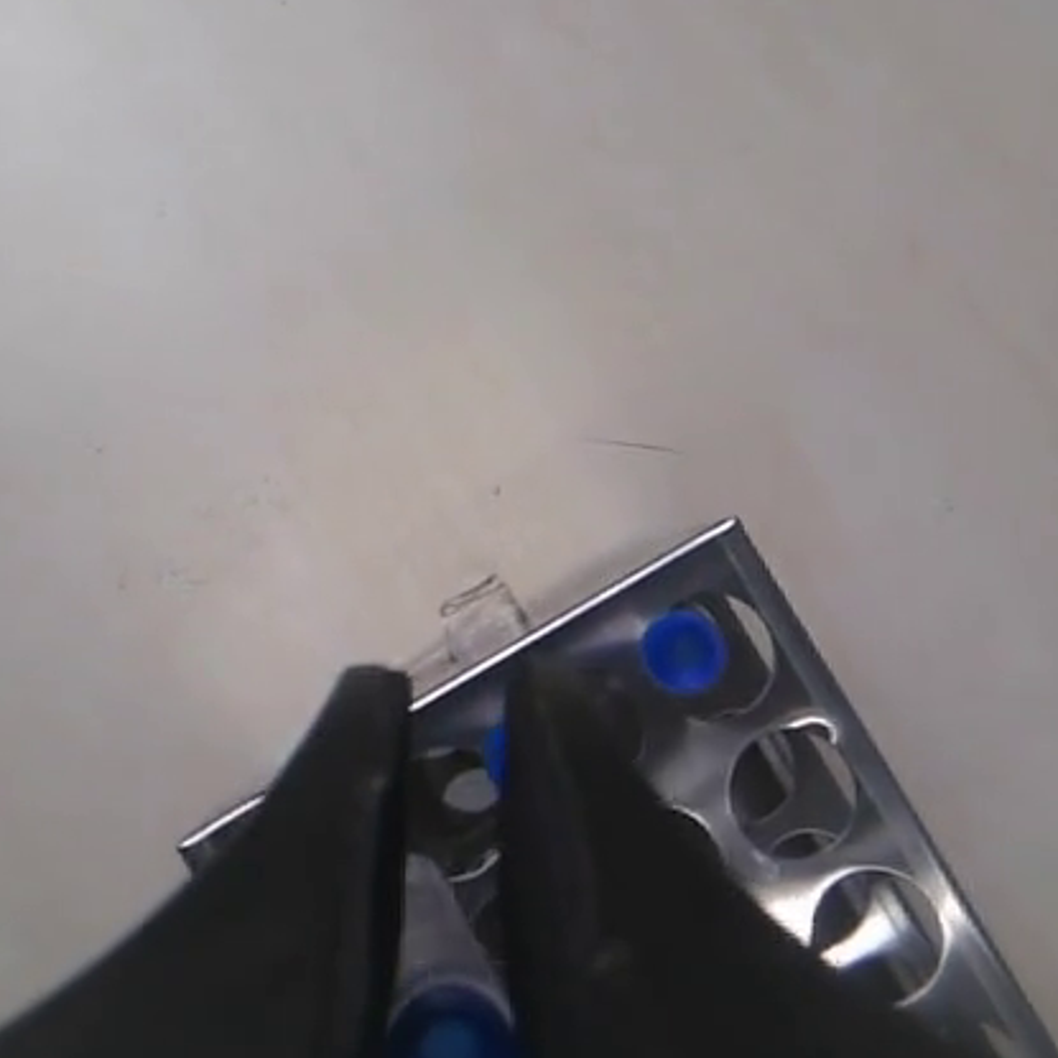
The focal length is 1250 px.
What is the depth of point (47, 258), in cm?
31.8
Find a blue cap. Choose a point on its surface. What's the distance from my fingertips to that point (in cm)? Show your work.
Where the fingertips would meet: at (460, 756), depth ≈ 12.0 cm
Blue cap: at (681, 646), depth ≈ 18.2 cm
Ahead = object depth − fingertip depth = 18.2 − 12.0 = 6.2 cm
Right of the fingertips ≈ 3.2 cm
Down from the fingertips ≈ 0.1 cm
Total distance = √(ahead² + right² + down²) = √(6.2² + 3.2² + 0.1²) = 7.0 cm
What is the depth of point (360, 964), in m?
0.070
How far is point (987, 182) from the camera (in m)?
0.325
